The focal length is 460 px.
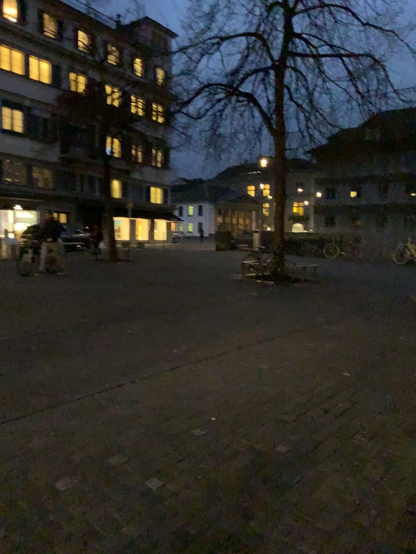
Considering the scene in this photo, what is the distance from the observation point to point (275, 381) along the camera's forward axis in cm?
409

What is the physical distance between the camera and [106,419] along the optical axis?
3113 millimetres

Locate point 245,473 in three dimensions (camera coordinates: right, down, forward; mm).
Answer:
(204, 1100, 2484)

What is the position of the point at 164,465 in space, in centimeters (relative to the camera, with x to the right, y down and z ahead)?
(-24, 108, 254)

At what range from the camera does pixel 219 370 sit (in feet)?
14.3

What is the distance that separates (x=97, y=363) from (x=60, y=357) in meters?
0.43

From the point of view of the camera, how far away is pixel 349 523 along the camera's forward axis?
2.09 metres

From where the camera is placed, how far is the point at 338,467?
2586 mm

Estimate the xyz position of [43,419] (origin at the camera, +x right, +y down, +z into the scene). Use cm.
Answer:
(-110, 100, 308)

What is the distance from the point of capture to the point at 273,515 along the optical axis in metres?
2.13

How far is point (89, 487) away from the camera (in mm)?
2305

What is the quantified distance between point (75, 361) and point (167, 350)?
1.00 m

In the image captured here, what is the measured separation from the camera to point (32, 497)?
220 cm

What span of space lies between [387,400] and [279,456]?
4.61ft

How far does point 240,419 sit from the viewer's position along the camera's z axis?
3.20 metres

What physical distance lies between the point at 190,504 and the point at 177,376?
1950 millimetres
